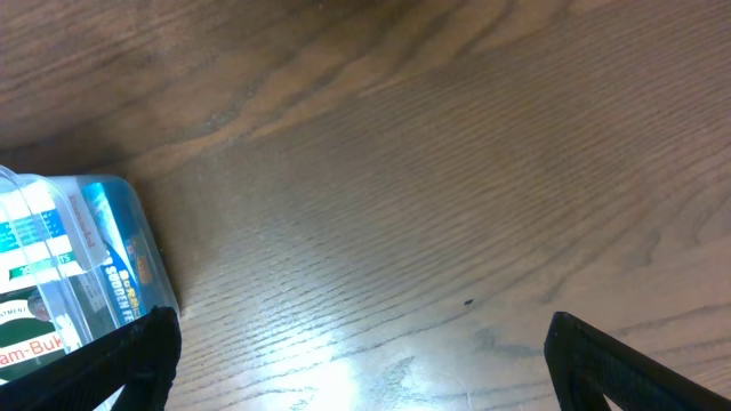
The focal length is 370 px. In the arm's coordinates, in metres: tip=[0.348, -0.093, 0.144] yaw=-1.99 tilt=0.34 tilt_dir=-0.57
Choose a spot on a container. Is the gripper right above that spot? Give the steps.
Container: at (85, 281)
Spot straight below the gripper: (351, 233)
Offset right in the image ≈ -0.143 m
Offset up in the image ≈ -0.016 m
Image right, in the arm's axes = (cos(yaw), sin(yaw)) = (cos(-1.99), sin(-1.99)) = (-0.407, -0.913)
Image up, in the arm's axes = (-sin(yaw), cos(yaw)) = (0.913, -0.407)
Move = offset right × image right + offset up × image up = -0.143 × (-0.407, -0.913) + (-0.016) × (0.913, -0.407) = (0.044, 0.137) m
Target = tip + move = (0.348, -0.093) + (0.044, 0.137) = (0.392, 0.044) m
Length of the move = √(0.044² + 0.137²) = 0.144 m
Lined up (within 0.02 m)? 0.144 ≥ 0.02, so no
